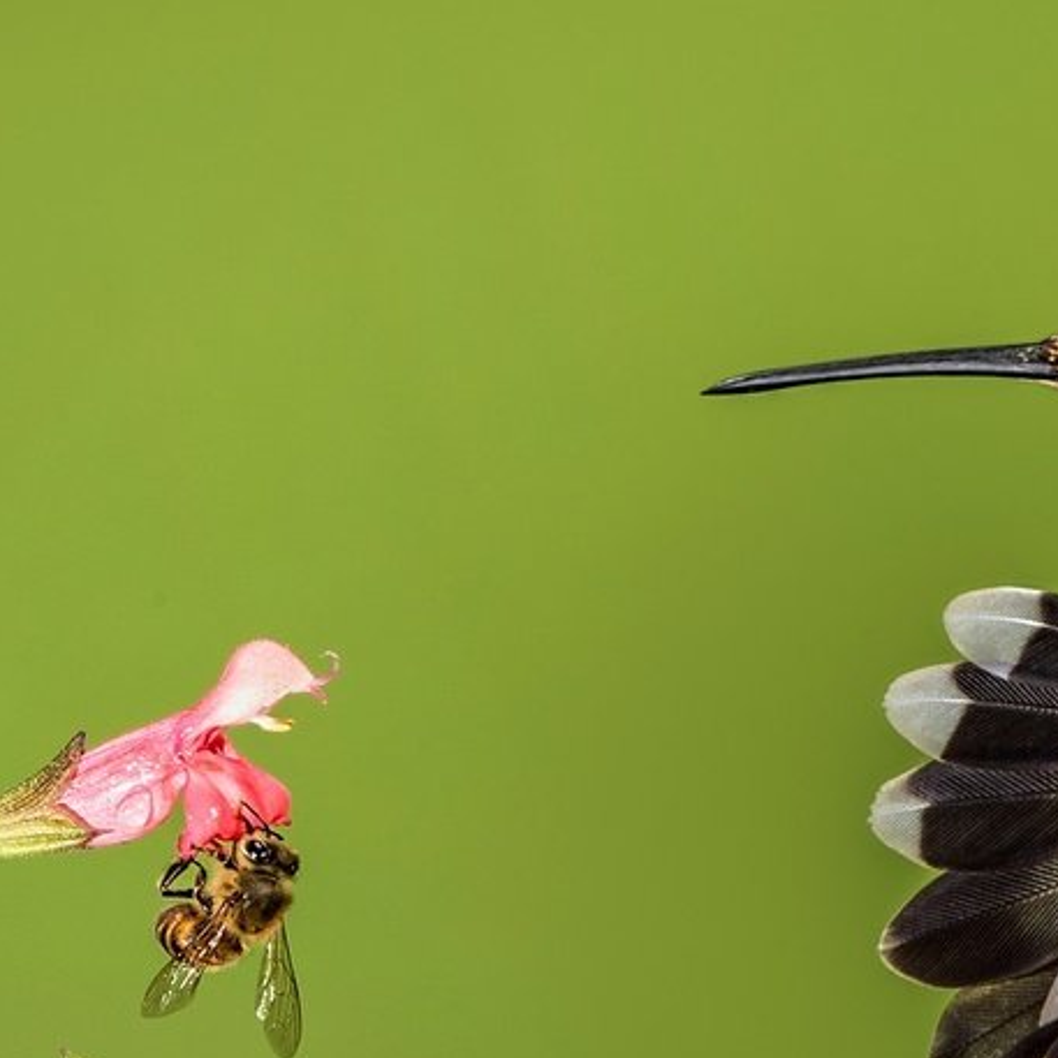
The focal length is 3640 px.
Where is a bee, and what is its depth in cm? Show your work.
Position in the image: (232, 927)
Edges: (244, 813), (274, 1052)
Apparent span = sqrt((274 - 244)^2 + (1052 - 813)^2) = 241 px
Real span: about 1.3 cm
Distance = focal length * real span / apparent span = 3640 * 1.3 / 241 = 19.6 cm
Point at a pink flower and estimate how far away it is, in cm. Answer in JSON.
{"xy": [144, 776], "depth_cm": 18.2}
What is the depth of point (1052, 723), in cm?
21.8
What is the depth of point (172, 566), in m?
0.289
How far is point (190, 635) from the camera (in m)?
0.288
